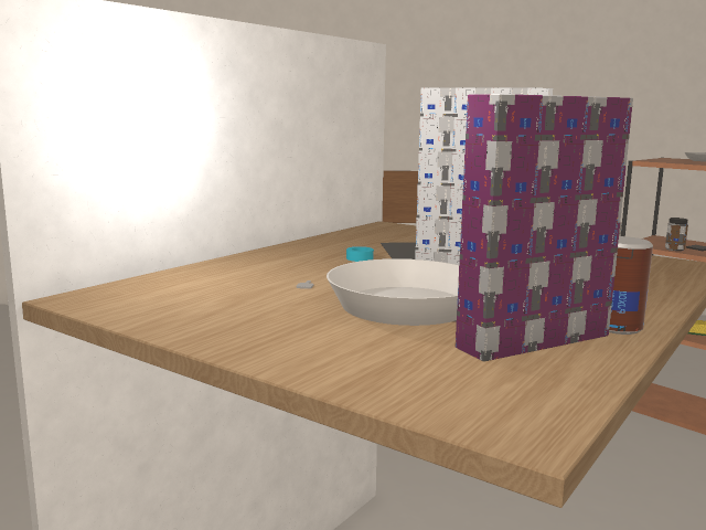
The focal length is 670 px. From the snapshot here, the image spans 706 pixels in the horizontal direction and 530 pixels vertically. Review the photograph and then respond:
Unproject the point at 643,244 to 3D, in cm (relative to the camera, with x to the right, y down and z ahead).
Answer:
(37.6, -2.6, 86.8)

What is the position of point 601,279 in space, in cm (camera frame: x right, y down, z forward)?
(31.8, 1.9, 85.7)

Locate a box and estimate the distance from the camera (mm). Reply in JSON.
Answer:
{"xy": [539, 221], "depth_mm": 785}

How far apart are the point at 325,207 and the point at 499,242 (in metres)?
0.855

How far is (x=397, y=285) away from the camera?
1097 mm

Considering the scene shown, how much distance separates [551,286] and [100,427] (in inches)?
31.26

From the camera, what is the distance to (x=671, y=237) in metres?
2.372

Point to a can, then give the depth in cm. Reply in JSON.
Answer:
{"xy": [630, 285], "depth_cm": 87.4}

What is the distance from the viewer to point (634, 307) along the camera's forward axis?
34.69 inches

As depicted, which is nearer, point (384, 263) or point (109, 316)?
point (109, 316)

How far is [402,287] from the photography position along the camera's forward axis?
109.2 cm

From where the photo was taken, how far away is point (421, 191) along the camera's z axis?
42.77 inches

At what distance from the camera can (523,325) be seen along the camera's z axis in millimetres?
807

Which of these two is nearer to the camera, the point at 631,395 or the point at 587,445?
the point at 587,445

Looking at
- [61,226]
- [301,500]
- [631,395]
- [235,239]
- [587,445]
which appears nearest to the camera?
[587,445]

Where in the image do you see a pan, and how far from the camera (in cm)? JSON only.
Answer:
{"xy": [398, 284], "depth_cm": 109.8}

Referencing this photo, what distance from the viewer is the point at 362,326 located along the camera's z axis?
91.3 cm

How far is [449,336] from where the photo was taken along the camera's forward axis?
87.7cm

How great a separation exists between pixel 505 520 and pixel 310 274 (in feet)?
3.542

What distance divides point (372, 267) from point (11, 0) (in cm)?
64.8
